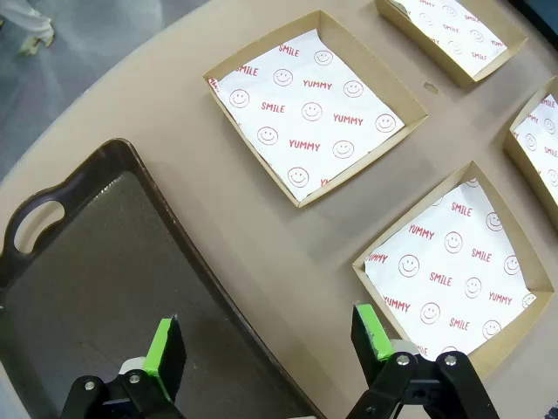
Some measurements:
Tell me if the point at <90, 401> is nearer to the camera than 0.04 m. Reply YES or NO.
NO.
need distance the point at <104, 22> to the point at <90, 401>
About 1.636 m.
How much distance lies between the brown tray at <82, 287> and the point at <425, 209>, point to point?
About 0.317 m.
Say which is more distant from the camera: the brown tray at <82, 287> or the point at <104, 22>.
The point at <104, 22>.
